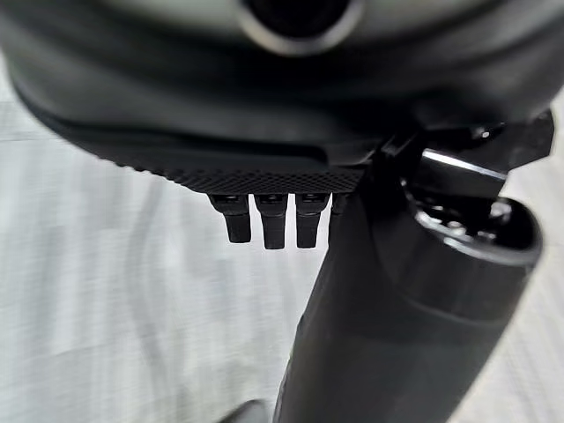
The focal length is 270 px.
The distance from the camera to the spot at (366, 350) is 6.6cm.
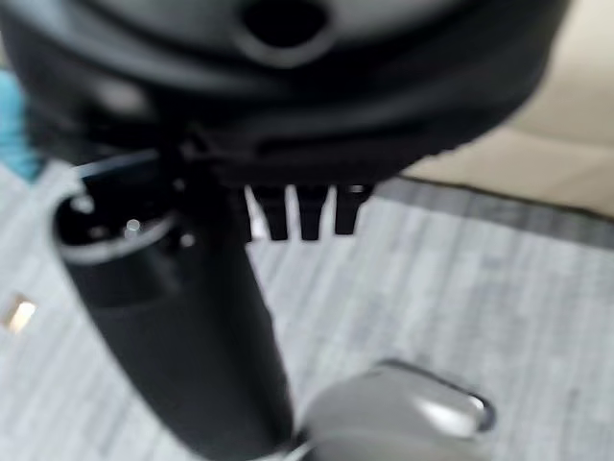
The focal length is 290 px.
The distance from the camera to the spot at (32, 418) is 80.3cm.
